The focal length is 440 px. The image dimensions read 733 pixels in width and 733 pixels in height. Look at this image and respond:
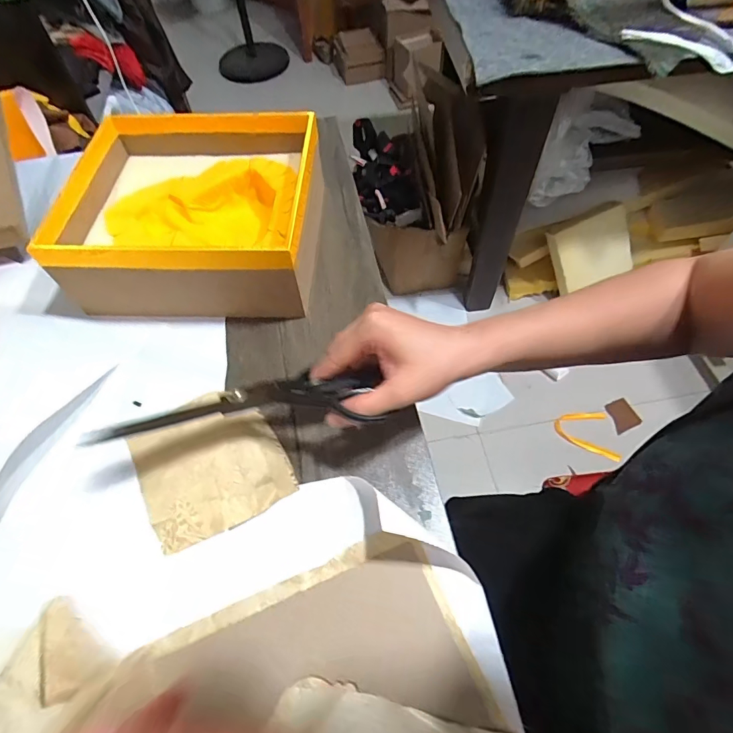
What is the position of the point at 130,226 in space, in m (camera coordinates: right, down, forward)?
(-0.260, -0.155, 0.485)

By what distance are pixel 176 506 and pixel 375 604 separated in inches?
6.94

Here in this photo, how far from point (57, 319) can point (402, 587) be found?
44.0cm

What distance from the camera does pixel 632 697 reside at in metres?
0.22

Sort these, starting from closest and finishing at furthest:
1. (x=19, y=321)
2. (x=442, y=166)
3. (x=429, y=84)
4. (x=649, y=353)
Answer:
(x=649, y=353), (x=19, y=321), (x=442, y=166), (x=429, y=84)

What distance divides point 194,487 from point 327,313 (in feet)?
0.69

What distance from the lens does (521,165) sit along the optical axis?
1105 millimetres

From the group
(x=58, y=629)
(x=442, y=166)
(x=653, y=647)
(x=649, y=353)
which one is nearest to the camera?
(x=653, y=647)

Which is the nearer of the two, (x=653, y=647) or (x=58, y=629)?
(x=653, y=647)

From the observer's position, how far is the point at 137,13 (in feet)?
3.65

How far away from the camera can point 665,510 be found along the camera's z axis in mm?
237

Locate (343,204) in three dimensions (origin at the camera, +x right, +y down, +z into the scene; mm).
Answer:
(-28, -194, 527)

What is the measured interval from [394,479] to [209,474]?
15.6 centimetres

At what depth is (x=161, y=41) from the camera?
119.8 centimetres

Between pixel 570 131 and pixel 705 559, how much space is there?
1.10 m

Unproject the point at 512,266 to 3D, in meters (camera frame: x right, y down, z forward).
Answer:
(0.447, -0.307, 1.350)

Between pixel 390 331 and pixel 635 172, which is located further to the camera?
pixel 635 172

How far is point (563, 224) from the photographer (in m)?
1.33

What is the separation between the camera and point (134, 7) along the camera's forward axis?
109.8 cm

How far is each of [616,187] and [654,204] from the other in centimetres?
24.2

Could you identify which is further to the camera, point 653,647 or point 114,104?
point 114,104

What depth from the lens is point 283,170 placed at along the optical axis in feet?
1.68

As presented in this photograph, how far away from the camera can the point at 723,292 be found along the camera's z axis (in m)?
0.35
